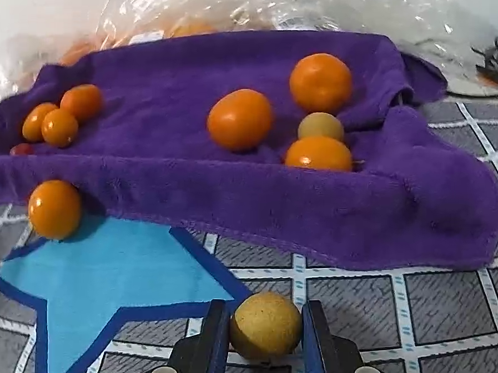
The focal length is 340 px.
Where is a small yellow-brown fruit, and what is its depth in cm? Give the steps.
Location: (266, 324)
Opposite edges: (266, 291), (266, 361)
Size in the image = 361 - 291 = 70 px
Real size: about 2.3 cm
Distance = focal length * real size / size in the image = 340 * 2.3 / 70 = 11.2 cm
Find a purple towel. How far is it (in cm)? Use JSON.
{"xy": [204, 179], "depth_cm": 14.9}
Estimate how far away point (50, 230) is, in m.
0.16
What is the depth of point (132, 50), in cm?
31.7
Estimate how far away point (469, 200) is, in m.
0.13
